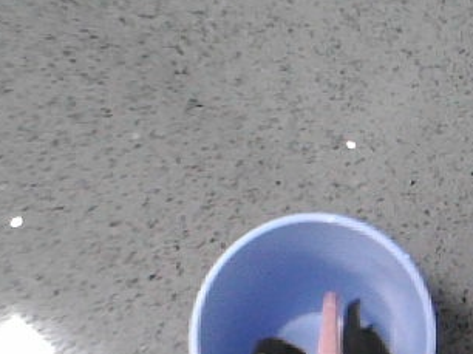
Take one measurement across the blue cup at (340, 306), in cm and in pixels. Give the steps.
Physical size ≈ 7.8 cm
Endpoints: (189, 324), (430, 296)
Size in pixels = sqrt((430 - 189)^2 + (324 - 296)^2) = 243 px
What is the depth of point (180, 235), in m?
0.365
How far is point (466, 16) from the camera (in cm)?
40.5
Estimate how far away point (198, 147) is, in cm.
38.1
